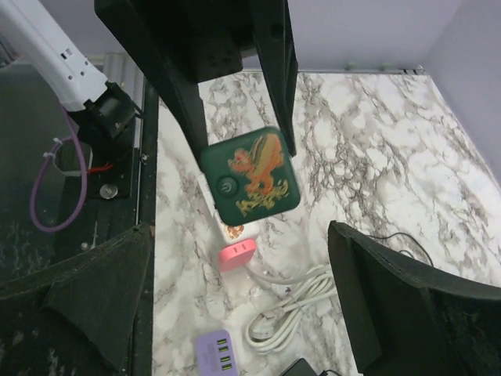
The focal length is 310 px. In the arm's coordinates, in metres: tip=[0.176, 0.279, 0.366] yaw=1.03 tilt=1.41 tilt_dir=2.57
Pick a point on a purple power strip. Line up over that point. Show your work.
Purple power strip: pixel (216, 359)
Where the gripper would land: (219, 327)
Gap right in the image ≈ -0.002 m
Gap up in the image ≈ -0.045 m
Image right, in the arm's axes = (cos(yaw), sin(yaw)) = (cos(1.03), sin(1.03)) = (0.515, 0.857)
Image up, in the arm's axes = (-sin(yaw), cos(yaw)) = (-0.857, 0.515)
Move = gap right × image right + gap up × image up = -0.002 × (0.515, 0.857) + (-0.045) × (-0.857, 0.515) = (0.038, -0.025) m
Goal = tip + move = (0.176, 0.279) + (0.038, -0.025) = (0.214, 0.254) m
Length of the move = √(0.038² + (-0.025)²) = 0.045 m
Lined up already (within 0.02 m)? 0.045 ≥ 0.02, so no
